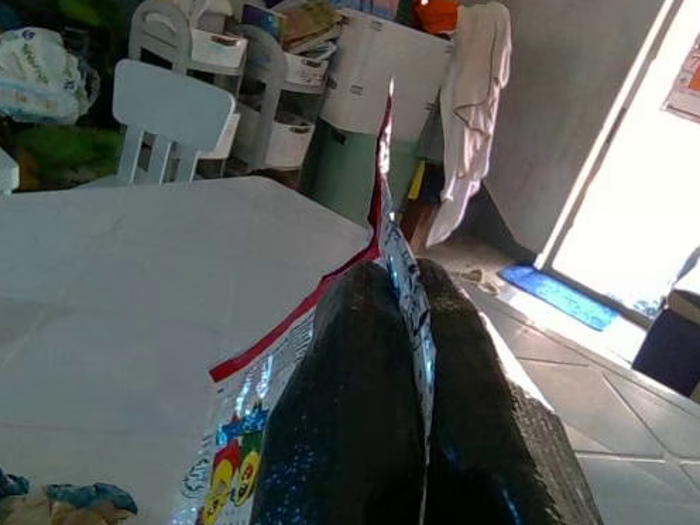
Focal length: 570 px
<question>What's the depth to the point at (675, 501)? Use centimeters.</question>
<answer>39.7 centimeters</answer>
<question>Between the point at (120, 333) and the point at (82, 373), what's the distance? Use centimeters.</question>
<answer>4.8 centimeters</answer>
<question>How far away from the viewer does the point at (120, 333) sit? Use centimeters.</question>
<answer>36.5 centimeters</answer>
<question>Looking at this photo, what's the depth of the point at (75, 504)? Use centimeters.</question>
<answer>18.5 centimeters</answer>
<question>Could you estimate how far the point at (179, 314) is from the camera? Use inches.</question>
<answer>16.0 inches</answer>
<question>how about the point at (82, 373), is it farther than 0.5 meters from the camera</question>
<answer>no</answer>
